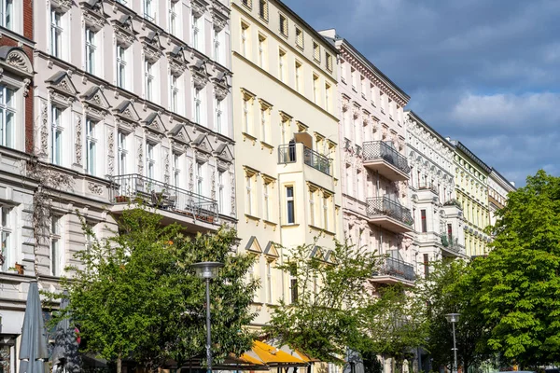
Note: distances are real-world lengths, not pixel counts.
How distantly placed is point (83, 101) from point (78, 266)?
5495 millimetres

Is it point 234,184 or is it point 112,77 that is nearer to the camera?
point 112,77

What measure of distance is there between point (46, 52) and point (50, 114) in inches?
74.6

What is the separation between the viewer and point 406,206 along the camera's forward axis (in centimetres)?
7462

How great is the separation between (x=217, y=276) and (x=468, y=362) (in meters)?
38.5

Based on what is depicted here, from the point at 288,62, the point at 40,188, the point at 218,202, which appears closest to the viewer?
the point at 40,188

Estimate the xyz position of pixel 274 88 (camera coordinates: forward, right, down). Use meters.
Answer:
(53.09, -0.26, -4.92)

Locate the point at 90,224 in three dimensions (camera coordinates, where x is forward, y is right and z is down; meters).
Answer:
(34.53, -6.18, 1.23)

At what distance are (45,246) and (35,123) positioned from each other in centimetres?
370

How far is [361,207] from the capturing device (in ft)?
210

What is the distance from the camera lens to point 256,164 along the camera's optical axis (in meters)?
49.8

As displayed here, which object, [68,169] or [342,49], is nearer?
[68,169]

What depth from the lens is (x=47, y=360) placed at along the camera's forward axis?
1131 inches

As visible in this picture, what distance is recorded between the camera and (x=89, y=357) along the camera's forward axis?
32.0 m

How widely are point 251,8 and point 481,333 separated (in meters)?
26.1

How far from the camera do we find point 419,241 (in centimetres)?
7806

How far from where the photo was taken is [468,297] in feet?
192

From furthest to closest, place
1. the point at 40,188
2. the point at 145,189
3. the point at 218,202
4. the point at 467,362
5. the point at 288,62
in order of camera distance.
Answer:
the point at 467,362
the point at 288,62
the point at 218,202
the point at 145,189
the point at 40,188

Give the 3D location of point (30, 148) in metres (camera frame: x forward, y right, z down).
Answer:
(31.31, -7.36, -1.11)

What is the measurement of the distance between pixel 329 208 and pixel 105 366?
24903 millimetres

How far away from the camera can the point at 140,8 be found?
130 feet

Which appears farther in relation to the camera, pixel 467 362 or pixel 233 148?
pixel 467 362

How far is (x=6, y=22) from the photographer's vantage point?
102ft
